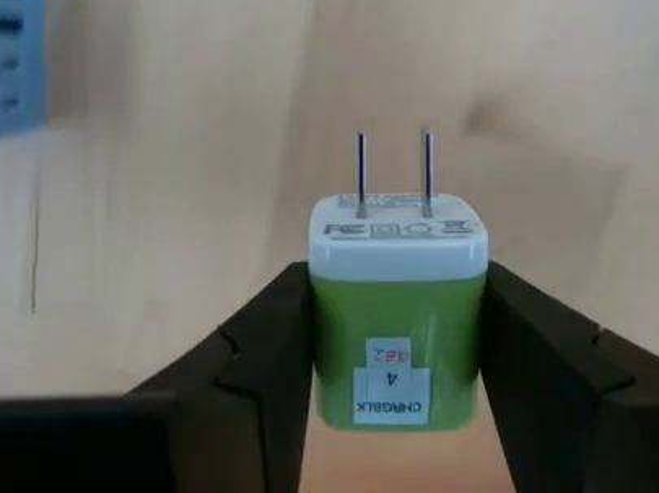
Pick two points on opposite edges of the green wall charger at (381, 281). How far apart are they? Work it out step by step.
Physical size ≈ 2.9 cm
Endpoints: (313, 281), (484, 281)
Size in pixels = 484 − 313 = 171 px
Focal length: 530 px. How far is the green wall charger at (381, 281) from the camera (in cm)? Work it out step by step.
Distance from the camera = focal length × physical size ÷ size in pixels = 530 × 2.9 ÷ 171 = 9.0 cm
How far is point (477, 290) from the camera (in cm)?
8.9
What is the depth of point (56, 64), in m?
0.14
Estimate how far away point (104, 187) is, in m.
0.15
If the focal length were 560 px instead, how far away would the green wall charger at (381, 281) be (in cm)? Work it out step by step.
Distance from the camera = focal length × physical size ÷ size in pixels = 560 × 2.9 ÷ 171 = 9.5 cm
